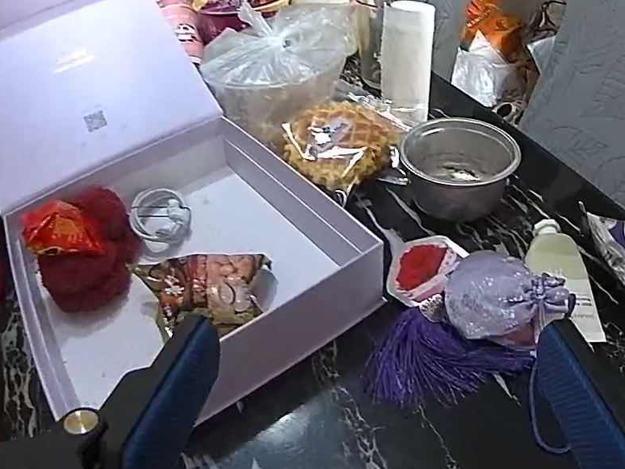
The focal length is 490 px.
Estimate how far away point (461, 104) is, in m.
0.565
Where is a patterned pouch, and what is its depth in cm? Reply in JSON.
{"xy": [208, 284], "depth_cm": 29.1}
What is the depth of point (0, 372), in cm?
26.5
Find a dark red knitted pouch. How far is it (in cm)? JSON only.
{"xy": [89, 264], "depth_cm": 29.9}
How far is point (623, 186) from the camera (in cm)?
60.8
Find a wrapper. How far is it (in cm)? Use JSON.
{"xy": [424, 264], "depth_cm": 34.9}
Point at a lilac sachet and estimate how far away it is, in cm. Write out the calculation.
Pixel: (496, 300)
Edges: (498, 344), (516, 258)
Apparent size = √((516 - 498)² + (344 - 258)²) = 88 px
Actual size ≈ 5.6 cm
Distance = focal length × actual size / apparent size = 490 × 5.6 / 88 = 31.2 cm
